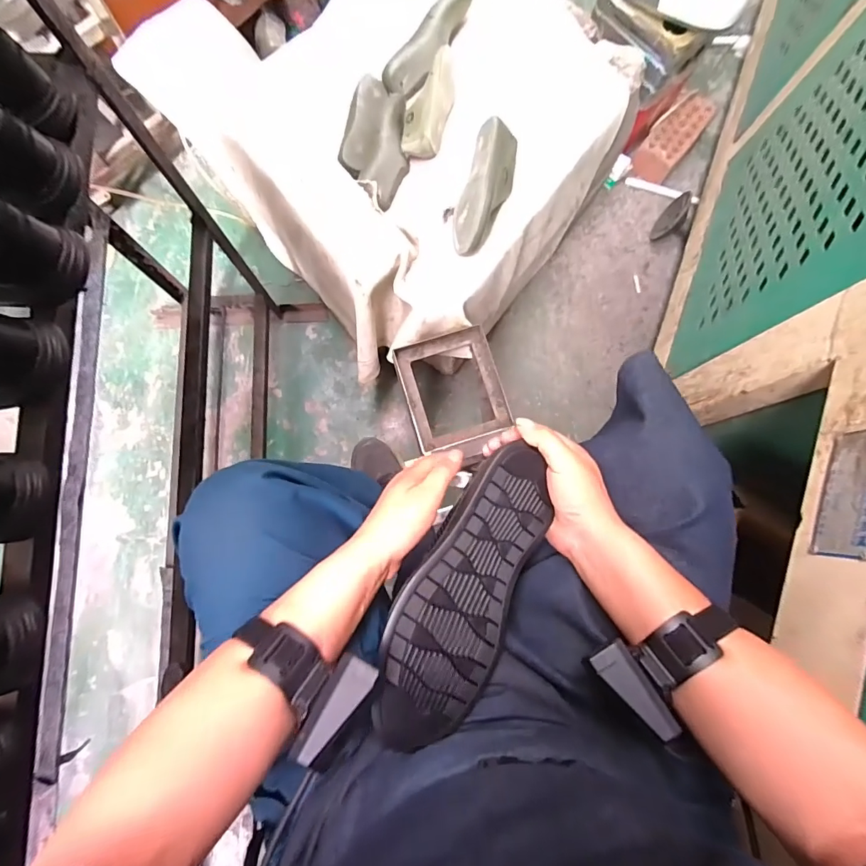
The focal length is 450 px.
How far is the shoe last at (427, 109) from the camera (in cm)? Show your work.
Endpoints: (447, 46), (412, 159)
Actual size ≈ 25.1 cm
Size in the image = √((447 - 412)² + (159 - 46)²) = 118 px
Depth = focal length · actual size / size in the image = 450 · 25.1 / 118 = 95.7 cm
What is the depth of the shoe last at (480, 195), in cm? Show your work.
Endpoints: (506, 125), (464, 256)
Actual size ≈ 25.7 cm
Size in the image = √((506 - 464)² + (256 - 125)²) = 138 px
Depth = focal length · actual size / size in the image = 450 · 25.7 / 138 = 83.8 cm
